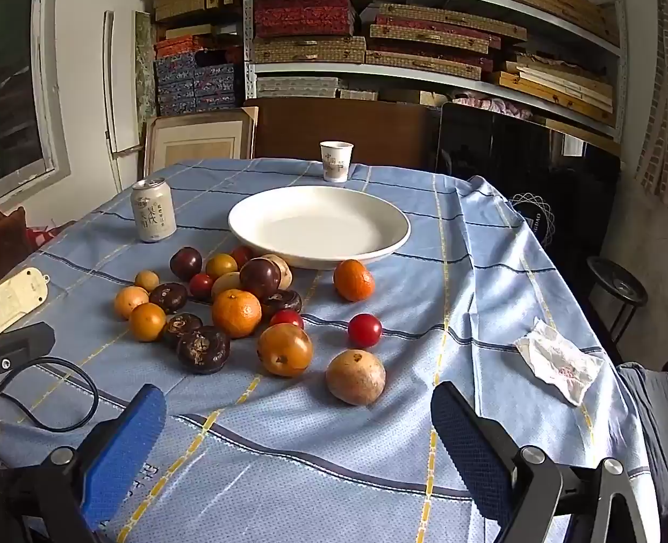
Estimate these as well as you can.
depth to point [433, 30]:
3.7 ft.
measured depth of point [237, 73]:
4.7 ft.
point [284, 304]-to-point [188, 90] depth gap:
3.9 ft.
depth at point [477, 424]:
0.3 ft.
point [238, 105] z-depth:
5.0 ft.
